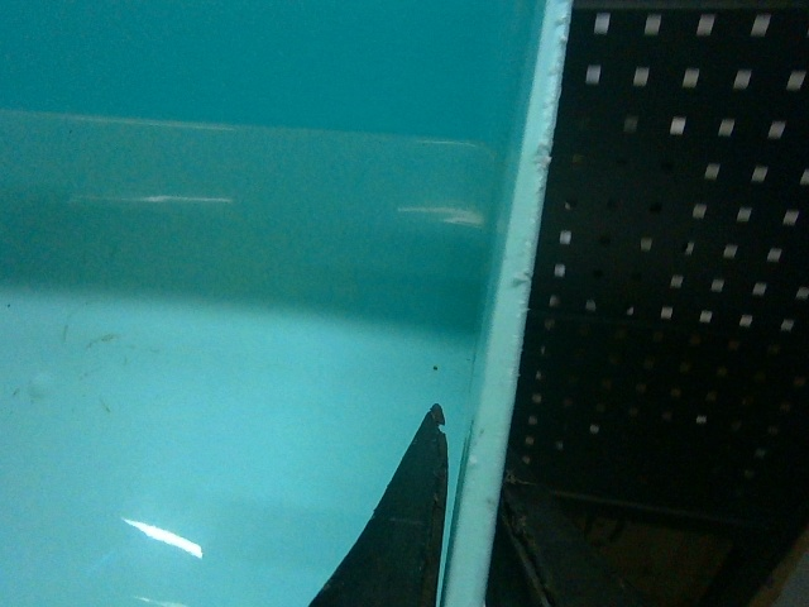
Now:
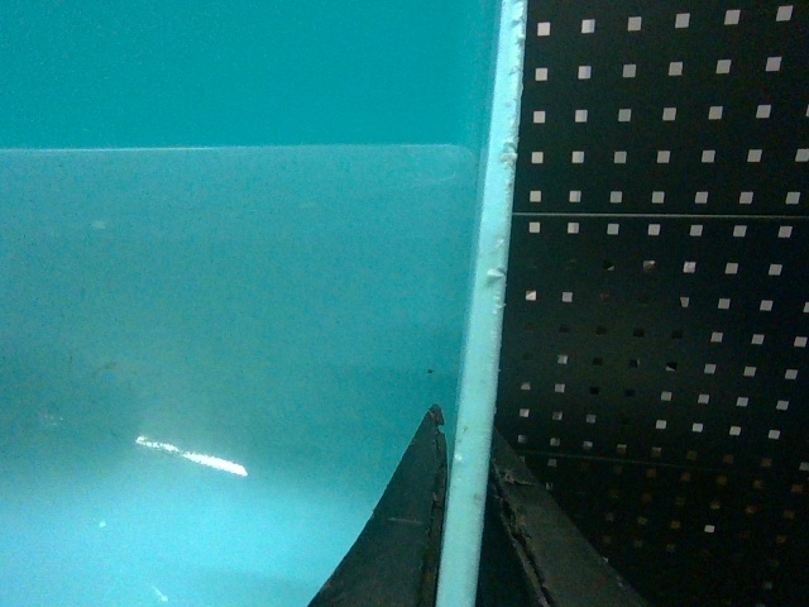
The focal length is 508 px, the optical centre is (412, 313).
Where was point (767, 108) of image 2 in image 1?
out of view
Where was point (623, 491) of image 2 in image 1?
[625, 356]
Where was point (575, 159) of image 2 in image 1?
out of view
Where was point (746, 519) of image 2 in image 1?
[752, 386]
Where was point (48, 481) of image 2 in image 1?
out of view
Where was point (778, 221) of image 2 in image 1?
out of view
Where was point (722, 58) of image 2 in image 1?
out of view
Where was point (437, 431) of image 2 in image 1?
on the gripper
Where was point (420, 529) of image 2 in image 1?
on the gripper
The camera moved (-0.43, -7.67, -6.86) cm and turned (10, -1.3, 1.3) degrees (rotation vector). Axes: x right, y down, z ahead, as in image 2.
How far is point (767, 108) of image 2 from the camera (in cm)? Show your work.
Match in image 1: out of view, so can't triangulate
Estimated depth ≈ 44.2 cm
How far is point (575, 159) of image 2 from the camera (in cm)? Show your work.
Match in image 1: out of view, so can't triangulate
Estimated depth ≈ 48.9 cm
